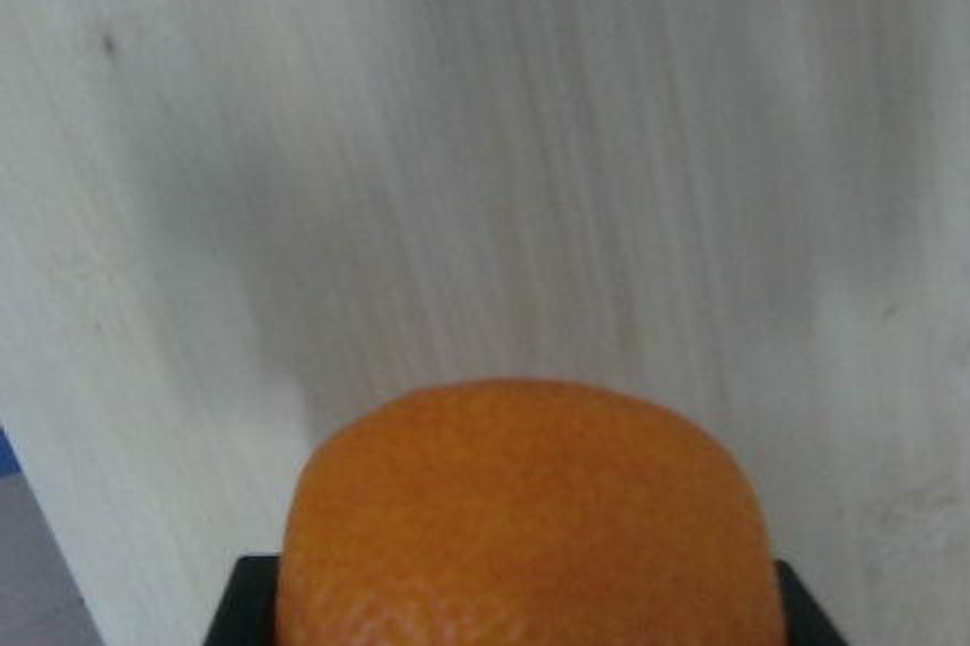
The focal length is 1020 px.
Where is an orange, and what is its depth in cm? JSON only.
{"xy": [528, 587], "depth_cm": 11.4}
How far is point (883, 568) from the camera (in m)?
0.202
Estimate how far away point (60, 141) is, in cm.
16.9
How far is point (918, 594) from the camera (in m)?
0.204
